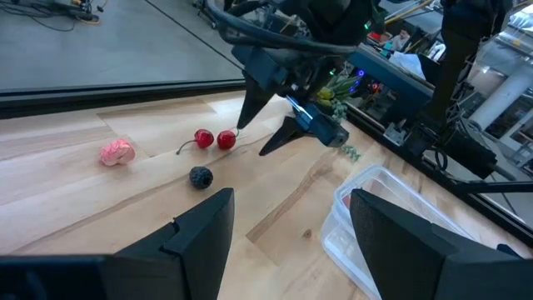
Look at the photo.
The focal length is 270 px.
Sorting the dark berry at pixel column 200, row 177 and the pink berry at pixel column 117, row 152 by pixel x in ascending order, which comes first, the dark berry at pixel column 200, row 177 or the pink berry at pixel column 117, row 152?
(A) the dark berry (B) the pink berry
(B) the pink berry
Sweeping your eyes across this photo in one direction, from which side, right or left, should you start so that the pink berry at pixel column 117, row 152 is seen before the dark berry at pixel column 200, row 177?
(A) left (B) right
(A) left
